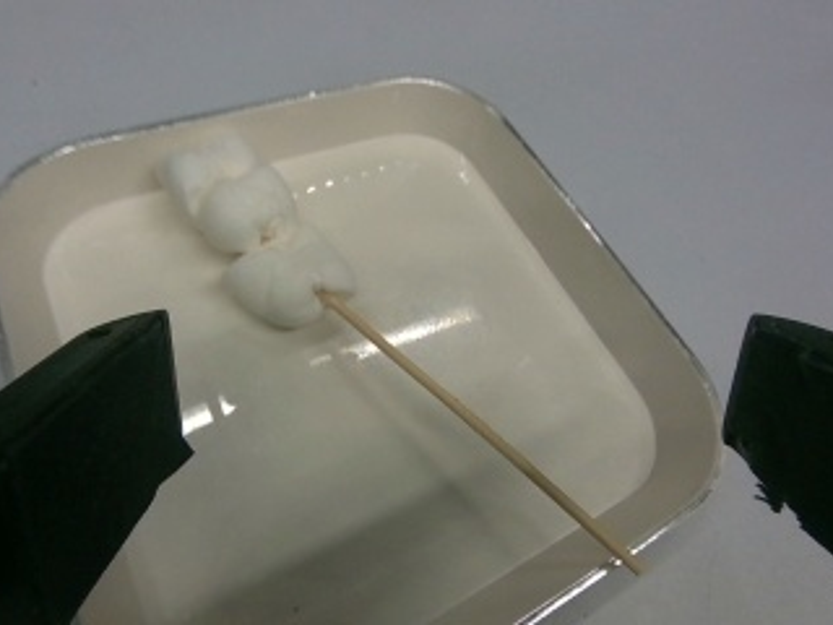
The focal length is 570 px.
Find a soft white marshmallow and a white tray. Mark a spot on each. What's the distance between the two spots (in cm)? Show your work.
Soft white marshmallow: pixel (277, 277), depth ≈ 14.5 cm
White tray: pixel (342, 514), depth ≈ 13.1 cm
Offset in the image plane ≈ 5.9 cm
Depth offset = 14.5 − 13.1 = 1.4 cm
Distance = √(offset in the image plane² + depth offset²) = √(5.9² + 1.4²) = 6.1 cm
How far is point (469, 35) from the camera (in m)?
0.236
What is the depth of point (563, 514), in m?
0.141
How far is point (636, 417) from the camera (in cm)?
15.6
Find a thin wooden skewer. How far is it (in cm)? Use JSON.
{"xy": [331, 300], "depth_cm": 14.6}
